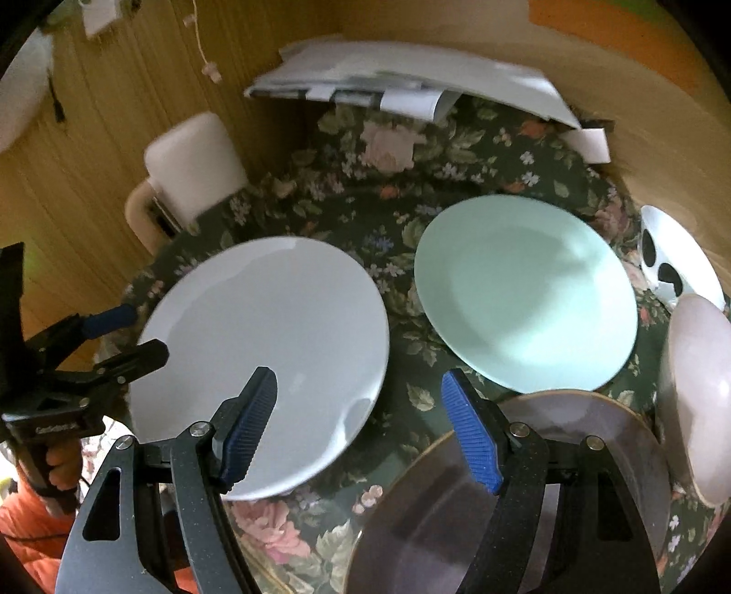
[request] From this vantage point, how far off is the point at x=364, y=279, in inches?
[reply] 7.1 inches from the camera.
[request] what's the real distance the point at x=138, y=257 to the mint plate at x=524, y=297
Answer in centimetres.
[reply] My estimate is 36.1 centimetres.
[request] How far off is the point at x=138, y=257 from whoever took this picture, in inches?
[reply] About 9.2 inches.
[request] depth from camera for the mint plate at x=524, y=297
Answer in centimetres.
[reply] Close to 17.8 centimetres.
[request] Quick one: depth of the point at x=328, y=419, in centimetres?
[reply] That's 14.1 centimetres.
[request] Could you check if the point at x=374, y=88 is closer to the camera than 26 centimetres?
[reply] yes
